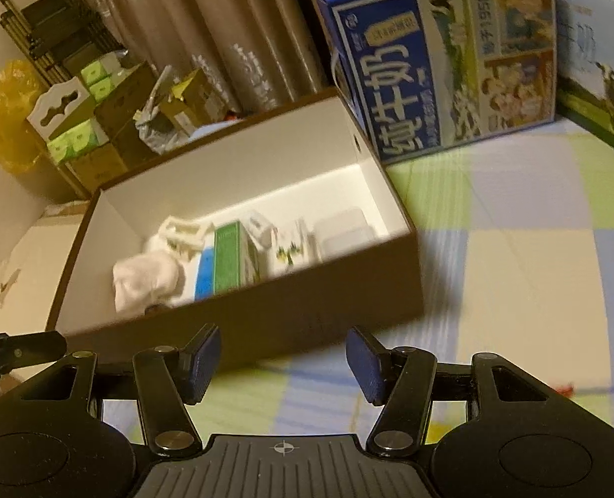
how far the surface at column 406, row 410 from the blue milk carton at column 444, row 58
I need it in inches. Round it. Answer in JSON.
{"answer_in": 16}
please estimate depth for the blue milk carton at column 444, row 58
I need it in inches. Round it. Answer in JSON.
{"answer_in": 14}
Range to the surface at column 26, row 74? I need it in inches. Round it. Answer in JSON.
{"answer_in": 44}
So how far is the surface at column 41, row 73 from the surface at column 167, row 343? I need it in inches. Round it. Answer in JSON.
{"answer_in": 66}
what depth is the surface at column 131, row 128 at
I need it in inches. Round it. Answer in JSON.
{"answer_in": 45}
